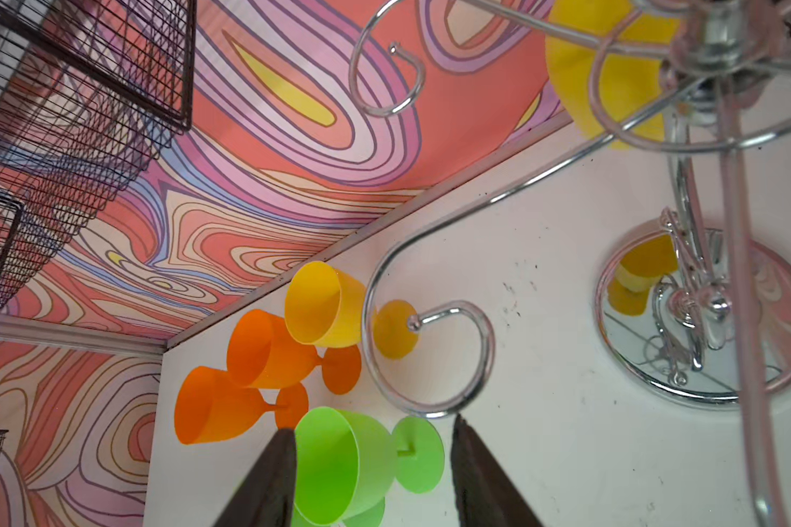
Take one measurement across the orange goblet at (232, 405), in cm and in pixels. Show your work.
True span ≈ 18.4 cm
Edges: (175, 405), (308, 405)
Span in the image = 308 - 175 = 133 px
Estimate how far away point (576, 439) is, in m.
0.345
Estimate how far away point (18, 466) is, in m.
0.655
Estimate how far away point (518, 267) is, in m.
0.430
